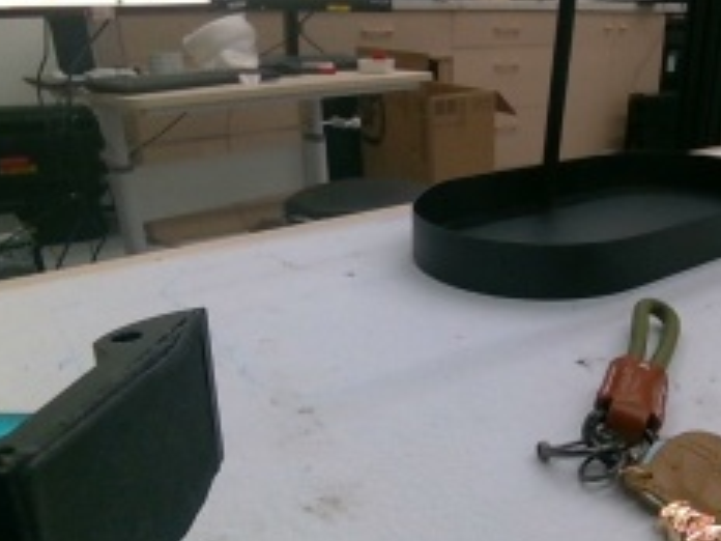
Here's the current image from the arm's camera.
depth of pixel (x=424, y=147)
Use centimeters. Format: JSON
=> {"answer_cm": 224.9}
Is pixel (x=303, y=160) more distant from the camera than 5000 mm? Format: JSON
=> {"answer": false}
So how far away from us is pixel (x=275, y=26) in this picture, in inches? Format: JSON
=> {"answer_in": 91.1}
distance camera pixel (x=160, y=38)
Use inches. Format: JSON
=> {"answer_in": 84.8}
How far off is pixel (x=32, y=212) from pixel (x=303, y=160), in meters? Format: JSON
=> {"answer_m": 1.158}
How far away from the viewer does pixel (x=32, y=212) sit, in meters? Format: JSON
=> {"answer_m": 2.672}
